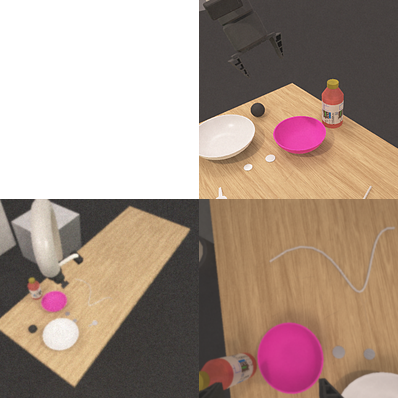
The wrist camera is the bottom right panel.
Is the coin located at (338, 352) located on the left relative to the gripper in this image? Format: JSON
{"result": false}
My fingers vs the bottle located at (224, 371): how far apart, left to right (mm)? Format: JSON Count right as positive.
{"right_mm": -119}
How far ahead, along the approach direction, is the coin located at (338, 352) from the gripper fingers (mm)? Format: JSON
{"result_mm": 215}
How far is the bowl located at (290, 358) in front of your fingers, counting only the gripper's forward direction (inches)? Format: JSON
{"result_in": 9}
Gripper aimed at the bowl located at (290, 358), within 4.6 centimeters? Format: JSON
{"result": false}
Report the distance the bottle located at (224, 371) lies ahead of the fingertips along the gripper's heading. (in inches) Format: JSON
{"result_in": 7}
